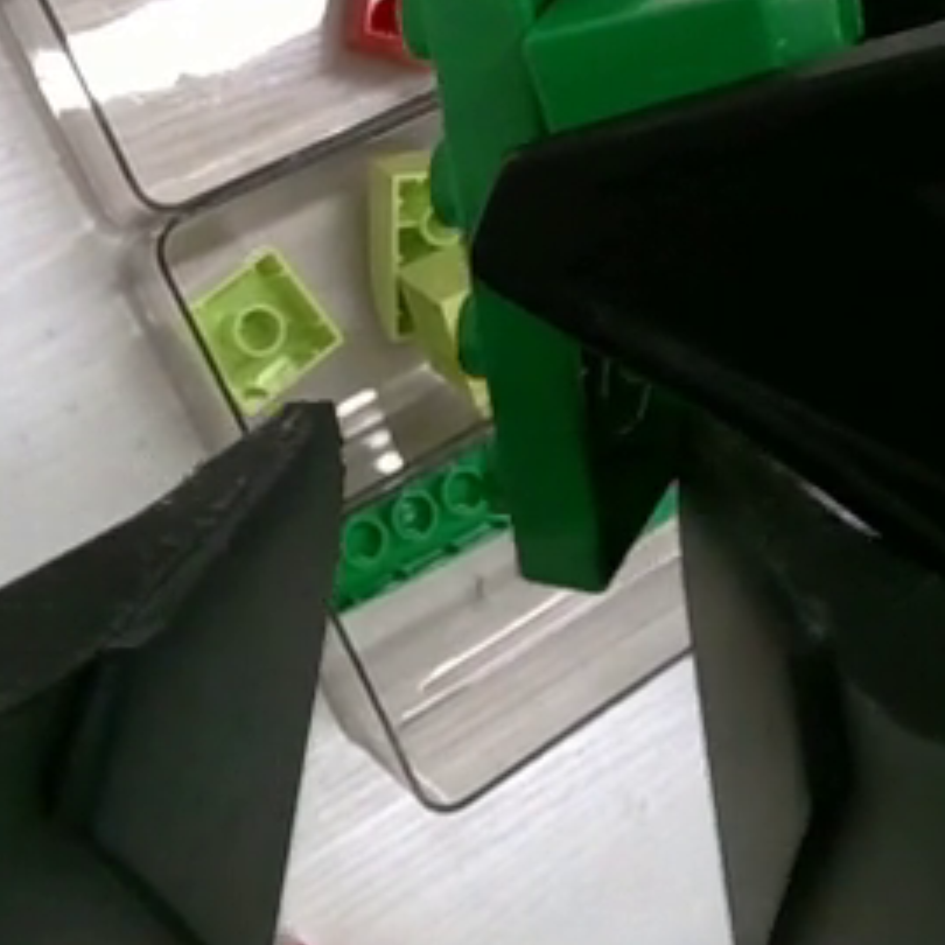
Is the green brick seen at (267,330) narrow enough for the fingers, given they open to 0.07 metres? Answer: yes
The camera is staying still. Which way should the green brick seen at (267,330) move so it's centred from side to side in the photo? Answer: right
